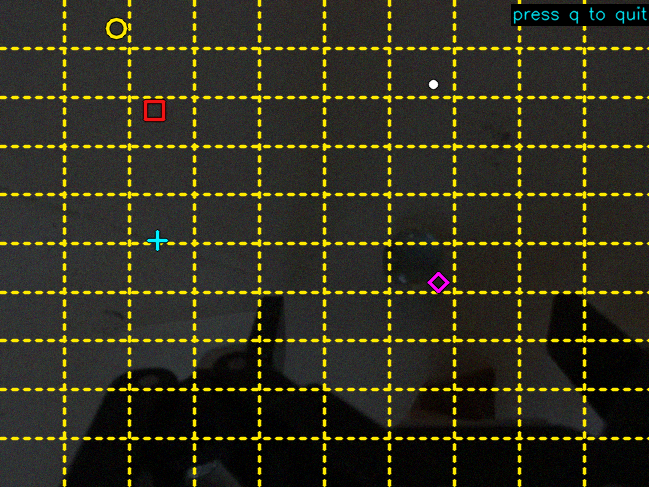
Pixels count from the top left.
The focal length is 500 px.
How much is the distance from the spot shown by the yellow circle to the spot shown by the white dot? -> Close to 9.6 centimeters.
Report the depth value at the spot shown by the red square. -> The spot shown by the red square sits about 15.3 centimeters away.
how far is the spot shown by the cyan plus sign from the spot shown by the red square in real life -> They're about 4.1 centimeters apart.
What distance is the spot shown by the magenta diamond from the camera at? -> 16.5 centimeters.
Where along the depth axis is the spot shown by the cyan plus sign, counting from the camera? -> 16.3 centimeters from the camera.
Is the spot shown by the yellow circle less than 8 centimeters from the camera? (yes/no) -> No
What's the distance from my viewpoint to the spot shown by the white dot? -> Estimated at 15.0 centimeters.
